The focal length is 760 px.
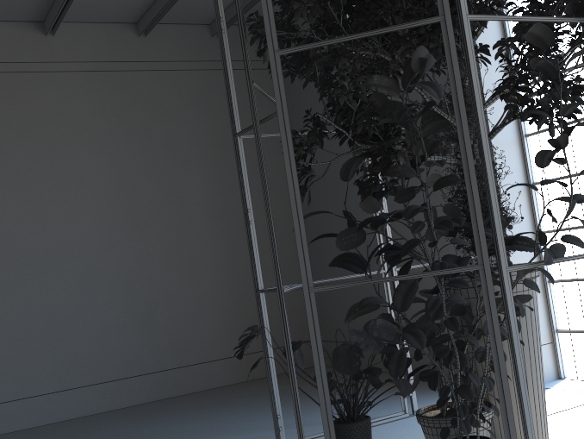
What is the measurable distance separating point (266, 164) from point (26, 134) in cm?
288

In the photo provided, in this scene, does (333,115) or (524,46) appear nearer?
(524,46)

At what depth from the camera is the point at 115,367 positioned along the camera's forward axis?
27.2 ft

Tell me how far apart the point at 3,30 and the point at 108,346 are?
11.8 ft

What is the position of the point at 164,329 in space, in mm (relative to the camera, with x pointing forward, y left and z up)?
(8601, 1453, -1252)

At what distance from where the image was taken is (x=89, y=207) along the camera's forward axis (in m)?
8.37

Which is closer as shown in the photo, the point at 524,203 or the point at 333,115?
the point at 333,115

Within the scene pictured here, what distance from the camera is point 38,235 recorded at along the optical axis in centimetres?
808

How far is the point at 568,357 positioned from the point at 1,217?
5.68 m

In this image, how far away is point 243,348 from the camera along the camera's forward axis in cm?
410

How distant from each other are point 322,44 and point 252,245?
2.17 meters

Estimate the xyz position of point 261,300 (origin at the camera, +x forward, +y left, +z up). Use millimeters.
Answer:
(5434, 219, -578)

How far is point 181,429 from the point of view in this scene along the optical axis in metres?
6.65

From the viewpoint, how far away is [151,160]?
878cm

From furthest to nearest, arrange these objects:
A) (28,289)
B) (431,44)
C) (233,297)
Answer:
(233,297)
(28,289)
(431,44)

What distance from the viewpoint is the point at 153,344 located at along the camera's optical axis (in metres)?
8.53

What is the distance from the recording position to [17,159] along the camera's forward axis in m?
8.07

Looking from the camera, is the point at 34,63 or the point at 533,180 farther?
the point at 34,63

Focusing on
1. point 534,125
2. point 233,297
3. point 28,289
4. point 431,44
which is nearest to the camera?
point 431,44

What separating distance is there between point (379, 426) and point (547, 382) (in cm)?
170

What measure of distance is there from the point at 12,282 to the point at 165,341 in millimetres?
1801

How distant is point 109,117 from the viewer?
8.60 meters

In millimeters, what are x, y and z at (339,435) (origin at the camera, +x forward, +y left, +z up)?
(4236, -265, -1199)
